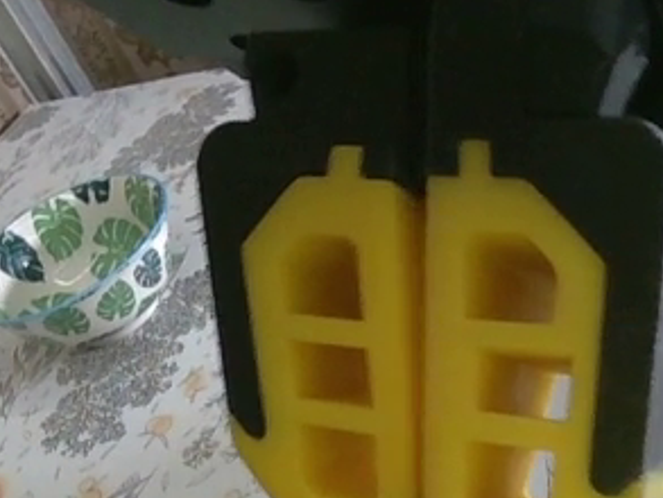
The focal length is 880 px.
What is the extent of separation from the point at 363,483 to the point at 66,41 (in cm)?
84.3

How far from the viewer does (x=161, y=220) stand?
0.479 m

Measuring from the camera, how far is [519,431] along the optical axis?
0.094m

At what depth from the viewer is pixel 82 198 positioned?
54.5 cm

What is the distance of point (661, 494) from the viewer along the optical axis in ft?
0.323

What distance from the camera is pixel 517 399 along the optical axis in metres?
0.097

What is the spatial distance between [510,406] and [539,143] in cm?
2.9

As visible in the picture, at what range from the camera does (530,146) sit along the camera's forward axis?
88 mm

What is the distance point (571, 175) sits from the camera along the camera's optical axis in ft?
0.283

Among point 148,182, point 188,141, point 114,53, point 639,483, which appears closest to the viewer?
point 639,483

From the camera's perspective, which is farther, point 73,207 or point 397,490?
point 73,207

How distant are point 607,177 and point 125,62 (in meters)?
0.838

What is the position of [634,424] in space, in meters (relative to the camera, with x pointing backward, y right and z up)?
(-0.088, 0.032, -0.018)

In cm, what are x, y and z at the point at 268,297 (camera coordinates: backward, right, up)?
(-10.6, -0.7, -0.6)

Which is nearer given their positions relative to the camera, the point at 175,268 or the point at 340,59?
the point at 340,59

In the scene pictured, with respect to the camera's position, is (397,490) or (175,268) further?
(175,268)

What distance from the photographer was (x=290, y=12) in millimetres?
110

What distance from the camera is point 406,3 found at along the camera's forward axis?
0.101m

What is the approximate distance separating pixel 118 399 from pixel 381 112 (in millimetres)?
392

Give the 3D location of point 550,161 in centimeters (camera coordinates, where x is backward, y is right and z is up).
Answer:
(-8.7, 2.2, 0.9)

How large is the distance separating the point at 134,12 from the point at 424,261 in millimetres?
50

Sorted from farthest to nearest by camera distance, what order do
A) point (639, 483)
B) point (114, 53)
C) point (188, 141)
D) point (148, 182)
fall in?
point (114, 53) > point (188, 141) > point (148, 182) > point (639, 483)
